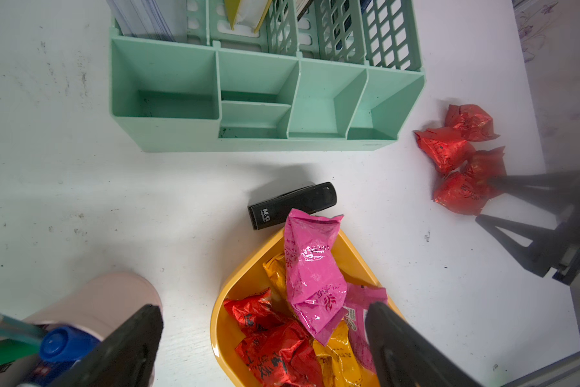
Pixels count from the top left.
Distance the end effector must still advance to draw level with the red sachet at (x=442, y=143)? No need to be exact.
approx. 265 millimetres
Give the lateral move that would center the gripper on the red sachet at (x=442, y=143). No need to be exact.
right by 272 millimetres
